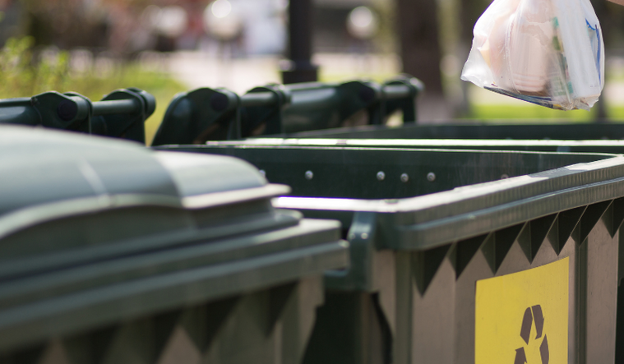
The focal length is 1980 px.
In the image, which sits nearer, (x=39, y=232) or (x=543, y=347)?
(x=39, y=232)

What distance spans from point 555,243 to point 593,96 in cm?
67

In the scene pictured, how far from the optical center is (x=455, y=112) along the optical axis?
137ft

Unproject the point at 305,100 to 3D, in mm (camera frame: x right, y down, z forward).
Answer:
(-31, -380, 9228)

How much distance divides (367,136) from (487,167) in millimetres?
2347

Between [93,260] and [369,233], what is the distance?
1.09 metres

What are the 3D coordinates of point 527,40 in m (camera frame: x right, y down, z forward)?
(0.63, -0.42, 5.79)

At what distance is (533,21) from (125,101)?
85.4 inches

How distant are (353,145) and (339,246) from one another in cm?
303

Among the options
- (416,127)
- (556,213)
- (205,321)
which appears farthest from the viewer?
(416,127)

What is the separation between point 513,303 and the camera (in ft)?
16.4

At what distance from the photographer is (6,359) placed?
3.02 meters

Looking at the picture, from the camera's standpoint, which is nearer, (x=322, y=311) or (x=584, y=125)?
(x=322, y=311)

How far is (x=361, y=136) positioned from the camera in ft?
28.4

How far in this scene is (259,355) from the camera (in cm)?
389

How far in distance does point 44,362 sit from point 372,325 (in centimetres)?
131

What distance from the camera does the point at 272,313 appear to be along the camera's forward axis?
389 cm

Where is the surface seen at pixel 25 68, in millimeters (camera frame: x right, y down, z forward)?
(-2604, -1030, 18013)

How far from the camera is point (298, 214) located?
12.9 ft

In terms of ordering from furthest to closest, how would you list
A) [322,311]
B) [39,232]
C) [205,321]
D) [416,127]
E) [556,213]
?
[416,127] → [556,213] → [322,311] → [205,321] → [39,232]

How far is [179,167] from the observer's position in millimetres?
3618

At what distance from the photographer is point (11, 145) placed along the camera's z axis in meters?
3.17

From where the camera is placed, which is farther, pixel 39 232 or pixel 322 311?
pixel 322 311
